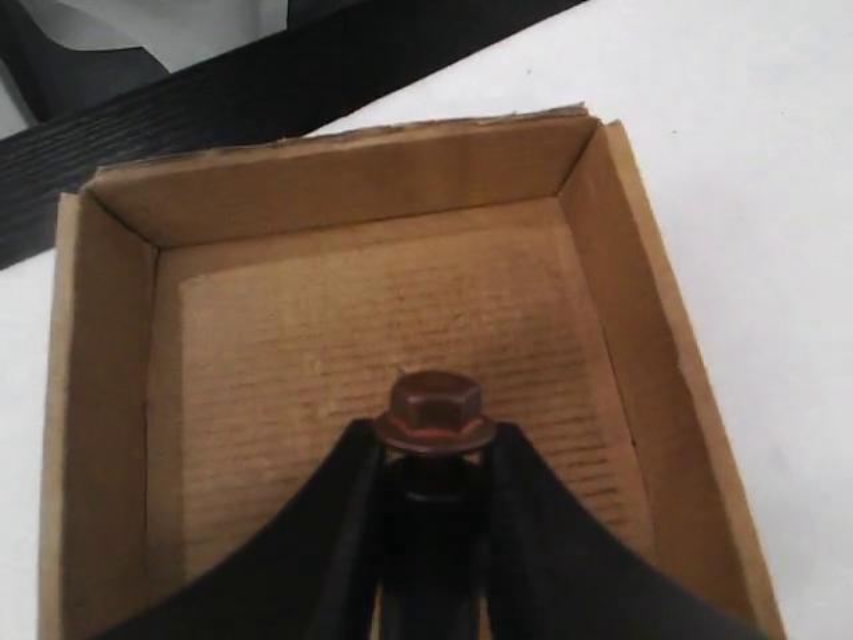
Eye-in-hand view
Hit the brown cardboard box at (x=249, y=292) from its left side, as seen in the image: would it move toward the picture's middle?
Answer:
yes
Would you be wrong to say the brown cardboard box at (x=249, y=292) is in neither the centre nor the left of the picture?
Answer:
yes
